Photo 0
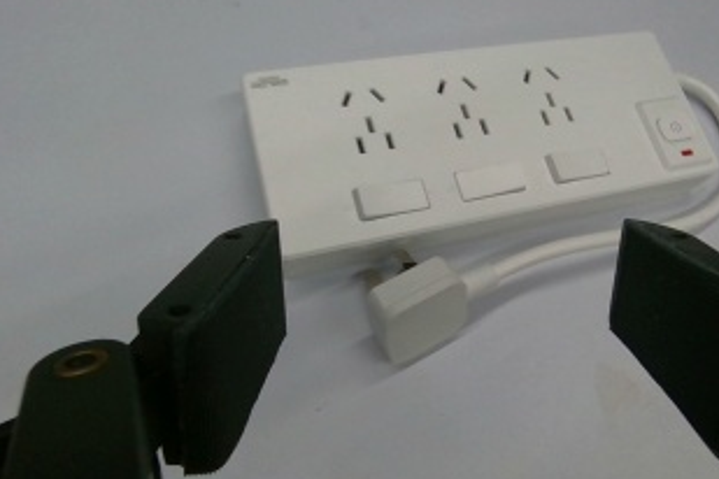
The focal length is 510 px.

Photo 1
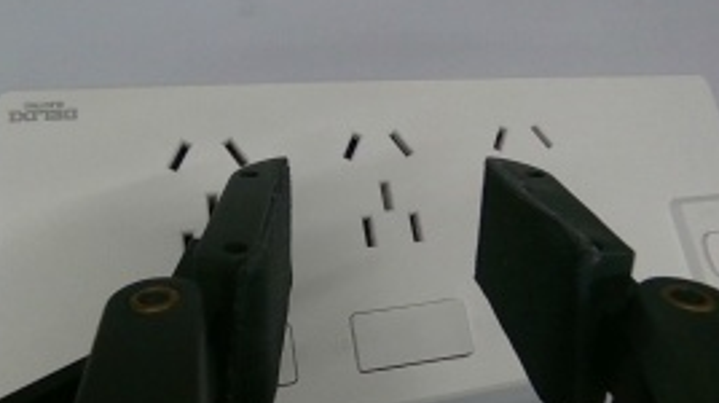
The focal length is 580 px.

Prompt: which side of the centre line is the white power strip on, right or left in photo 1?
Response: left

